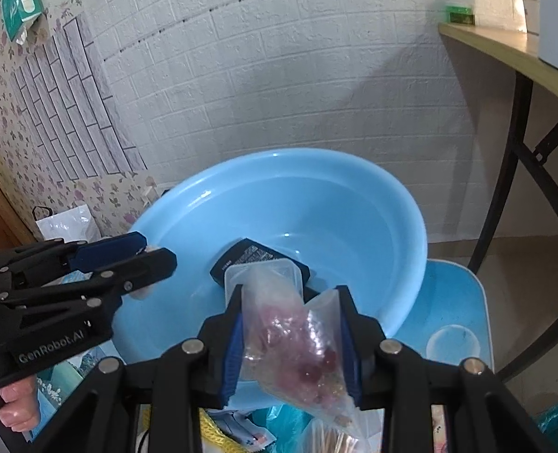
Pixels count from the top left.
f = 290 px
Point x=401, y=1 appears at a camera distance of 403 mm.
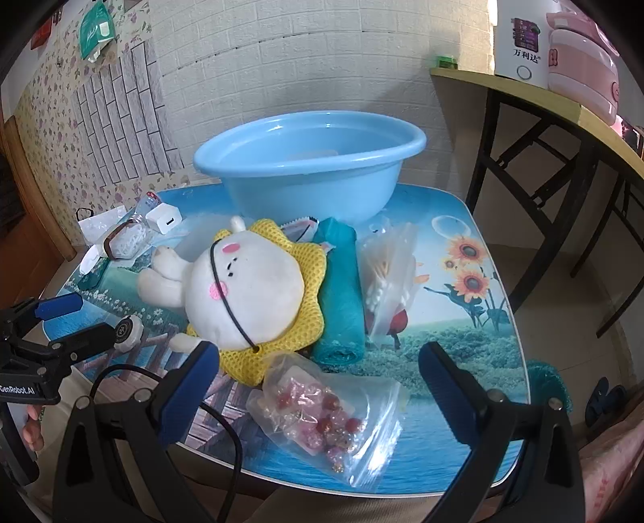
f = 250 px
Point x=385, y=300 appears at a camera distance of 155 mm.
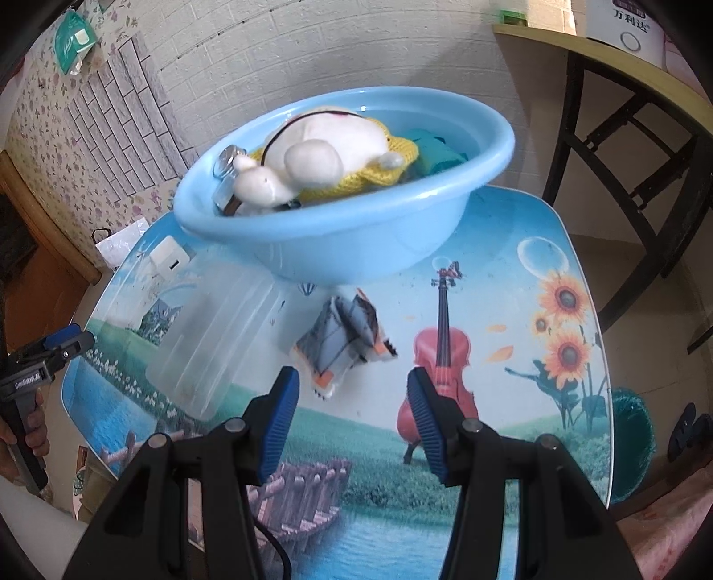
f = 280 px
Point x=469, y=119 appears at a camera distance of 176 mm.
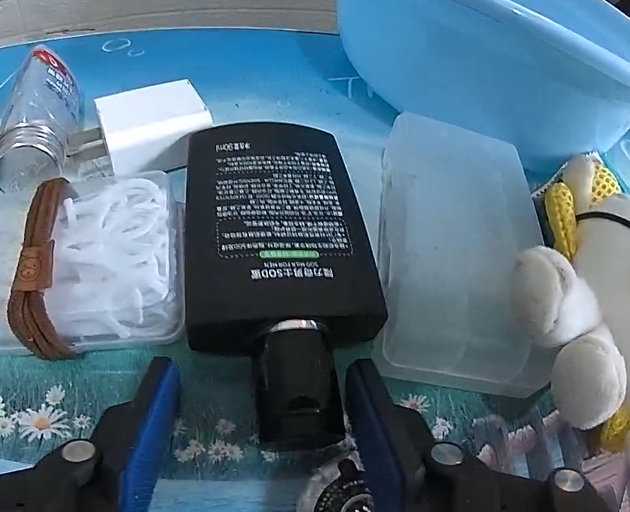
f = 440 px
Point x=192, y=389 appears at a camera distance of 124 mm.
